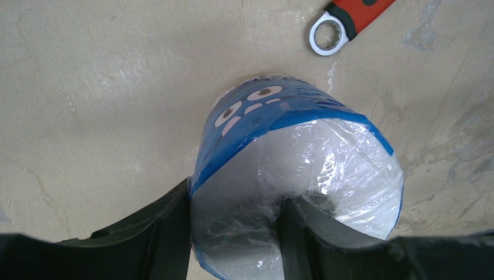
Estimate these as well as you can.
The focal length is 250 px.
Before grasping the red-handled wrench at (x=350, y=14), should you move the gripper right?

yes

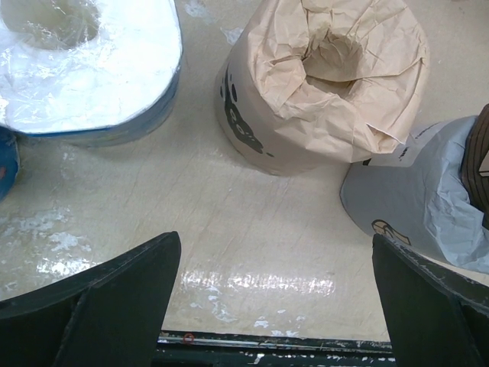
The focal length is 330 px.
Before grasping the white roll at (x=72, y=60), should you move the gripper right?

no

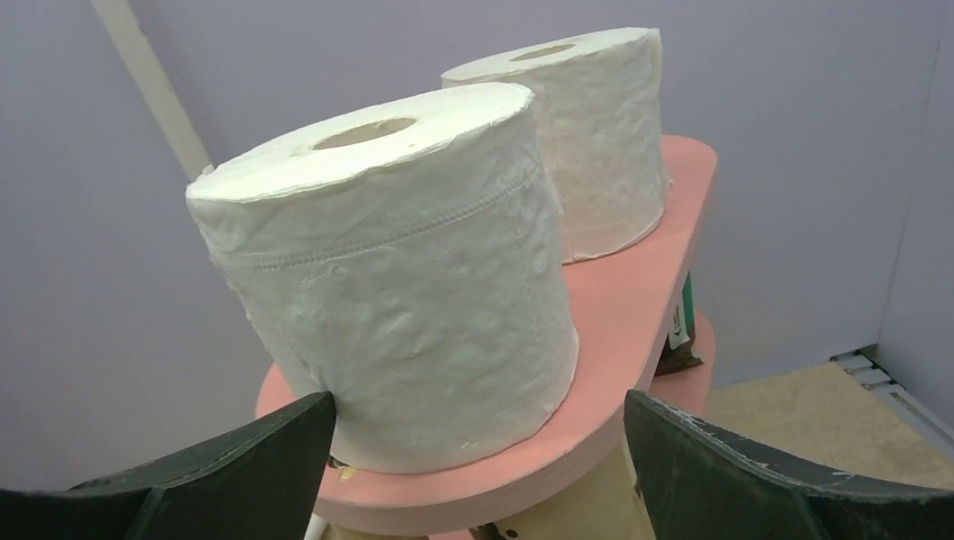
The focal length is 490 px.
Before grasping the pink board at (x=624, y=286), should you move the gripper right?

yes

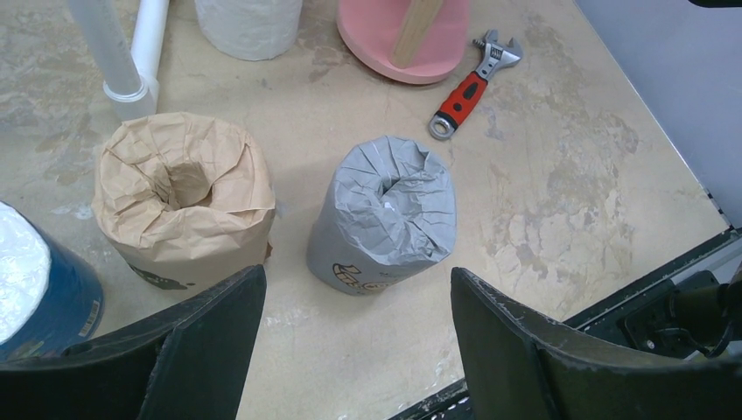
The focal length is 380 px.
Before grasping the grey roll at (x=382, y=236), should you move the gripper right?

yes

